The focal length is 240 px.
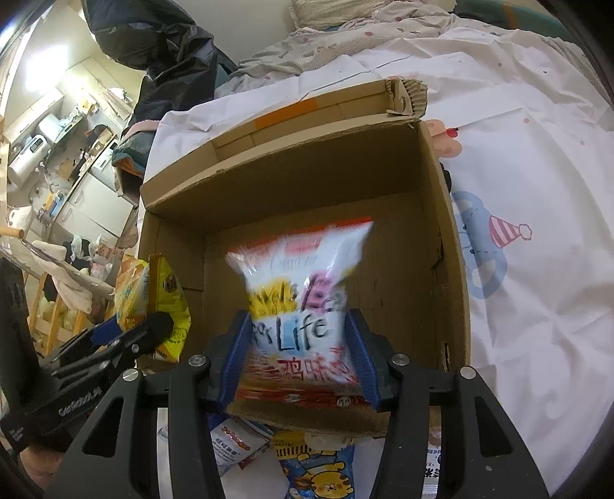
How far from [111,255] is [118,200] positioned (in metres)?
0.75

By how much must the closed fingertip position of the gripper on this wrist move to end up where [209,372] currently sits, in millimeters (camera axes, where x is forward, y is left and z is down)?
(-57, 32, 5)

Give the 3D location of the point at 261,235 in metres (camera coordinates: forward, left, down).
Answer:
(0.269, 0.041, -0.022)

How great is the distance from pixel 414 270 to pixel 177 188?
0.775ft

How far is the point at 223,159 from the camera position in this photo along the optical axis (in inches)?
13.94

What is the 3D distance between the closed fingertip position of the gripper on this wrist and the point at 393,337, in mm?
104

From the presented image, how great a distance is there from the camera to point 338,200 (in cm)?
22.7

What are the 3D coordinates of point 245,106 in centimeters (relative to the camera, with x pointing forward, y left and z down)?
(54.2, 14.3, -40.5)

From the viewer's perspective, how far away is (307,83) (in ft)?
1.73

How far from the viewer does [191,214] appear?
24.7cm

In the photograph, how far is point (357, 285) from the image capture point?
211 mm

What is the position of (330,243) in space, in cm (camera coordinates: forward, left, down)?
(10.8, -1.5, -0.5)

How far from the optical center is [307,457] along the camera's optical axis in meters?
0.14

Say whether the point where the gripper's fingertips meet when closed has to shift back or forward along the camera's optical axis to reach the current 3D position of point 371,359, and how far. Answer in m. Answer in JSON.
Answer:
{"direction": "back", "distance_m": 0.052}

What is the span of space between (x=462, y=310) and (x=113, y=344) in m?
0.19

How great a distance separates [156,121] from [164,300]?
57.5cm

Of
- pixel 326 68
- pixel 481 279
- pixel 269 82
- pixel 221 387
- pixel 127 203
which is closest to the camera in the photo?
pixel 221 387

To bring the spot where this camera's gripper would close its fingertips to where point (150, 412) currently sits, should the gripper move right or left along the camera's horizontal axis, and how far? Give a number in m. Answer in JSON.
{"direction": "left", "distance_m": 0.053}

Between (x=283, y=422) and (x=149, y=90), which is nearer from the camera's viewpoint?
(x=283, y=422)

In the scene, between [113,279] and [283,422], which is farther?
[113,279]

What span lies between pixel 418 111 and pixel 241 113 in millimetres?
531

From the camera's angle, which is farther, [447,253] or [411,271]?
[411,271]

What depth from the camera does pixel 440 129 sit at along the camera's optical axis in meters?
0.26

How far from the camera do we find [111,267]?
1.29 metres

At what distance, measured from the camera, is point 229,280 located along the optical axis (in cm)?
27.7

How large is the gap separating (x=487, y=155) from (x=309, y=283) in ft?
0.94

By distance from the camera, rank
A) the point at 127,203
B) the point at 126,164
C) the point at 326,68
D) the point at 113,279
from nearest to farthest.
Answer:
the point at 126,164 < the point at 326,68 < the point at 113,279 < the point at 127,203
